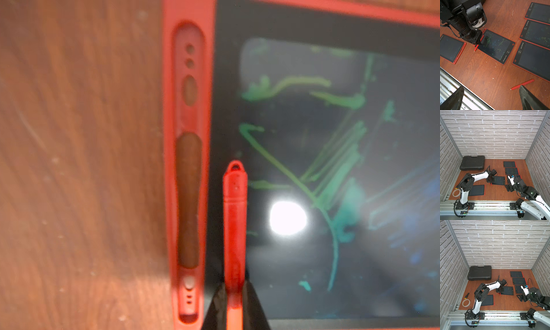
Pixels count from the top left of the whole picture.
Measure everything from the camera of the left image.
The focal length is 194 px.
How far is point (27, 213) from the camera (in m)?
0.08
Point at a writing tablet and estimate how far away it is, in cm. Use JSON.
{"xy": [412, 134], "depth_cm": 7.5}
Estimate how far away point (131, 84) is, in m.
0.07
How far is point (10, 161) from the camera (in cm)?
7.3
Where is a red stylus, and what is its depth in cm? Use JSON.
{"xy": [234, 215], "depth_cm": 7.8}
